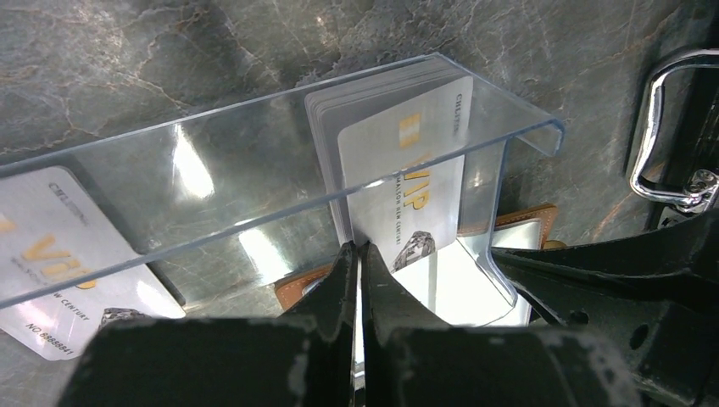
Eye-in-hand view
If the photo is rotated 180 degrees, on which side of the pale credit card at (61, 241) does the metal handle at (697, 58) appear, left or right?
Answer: Left.
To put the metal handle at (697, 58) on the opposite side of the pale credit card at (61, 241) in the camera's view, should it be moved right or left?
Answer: Left.
